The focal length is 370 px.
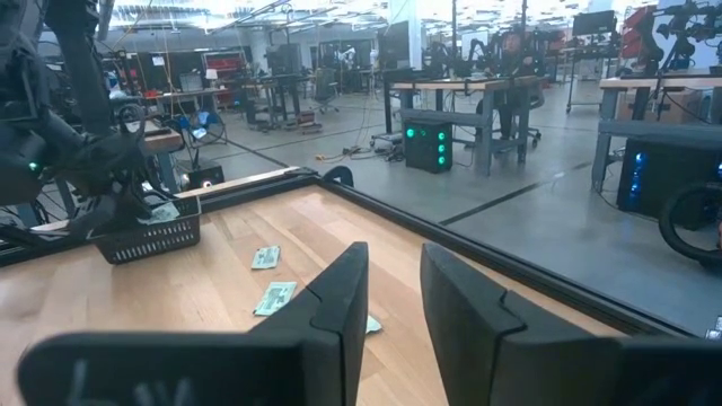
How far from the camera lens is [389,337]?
0.355 metres

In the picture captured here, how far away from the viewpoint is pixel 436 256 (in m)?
0.094

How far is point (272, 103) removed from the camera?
489.3 cm

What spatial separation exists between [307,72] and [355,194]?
14.947 ft

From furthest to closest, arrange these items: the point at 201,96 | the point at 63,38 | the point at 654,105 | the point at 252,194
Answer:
the point at 201,96 → the point at 654,105 → the point at 252,194 → the point at 63,38

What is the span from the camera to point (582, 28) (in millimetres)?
3707

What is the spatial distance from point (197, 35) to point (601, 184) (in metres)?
4.584

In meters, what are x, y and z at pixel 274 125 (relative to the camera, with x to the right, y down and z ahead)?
(-1.153, -1.026, 5.029)

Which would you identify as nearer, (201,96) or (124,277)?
(124,277)

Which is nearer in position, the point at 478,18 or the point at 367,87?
the point at 478,18

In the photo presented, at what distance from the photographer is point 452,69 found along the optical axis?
342.9 cm

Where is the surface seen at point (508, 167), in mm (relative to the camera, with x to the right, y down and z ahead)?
(1452, -317, 3525)

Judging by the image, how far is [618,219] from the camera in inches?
93.75

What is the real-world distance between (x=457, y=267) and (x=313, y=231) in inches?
20.62

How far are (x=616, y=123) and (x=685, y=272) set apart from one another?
1233mm

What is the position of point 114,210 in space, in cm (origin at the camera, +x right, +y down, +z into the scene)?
(-32.6, 1.4, 48.4)

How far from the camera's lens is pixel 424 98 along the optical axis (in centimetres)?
414.1

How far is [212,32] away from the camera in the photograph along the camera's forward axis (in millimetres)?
4449

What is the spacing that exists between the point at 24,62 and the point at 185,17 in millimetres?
4640

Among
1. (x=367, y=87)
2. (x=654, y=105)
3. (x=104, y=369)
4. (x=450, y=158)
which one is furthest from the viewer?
(x=367, y=87)

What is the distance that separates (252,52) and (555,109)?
166.40 inches

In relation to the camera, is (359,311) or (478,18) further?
(478,18)

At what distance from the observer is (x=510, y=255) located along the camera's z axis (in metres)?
0.445
